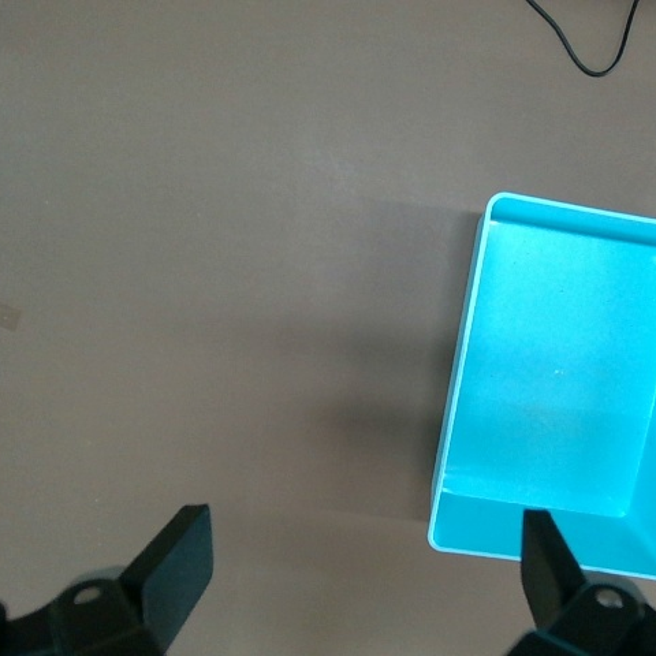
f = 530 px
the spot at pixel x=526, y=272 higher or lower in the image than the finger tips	higher
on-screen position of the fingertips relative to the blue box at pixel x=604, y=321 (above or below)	below
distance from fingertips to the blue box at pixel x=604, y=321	0.444 meters
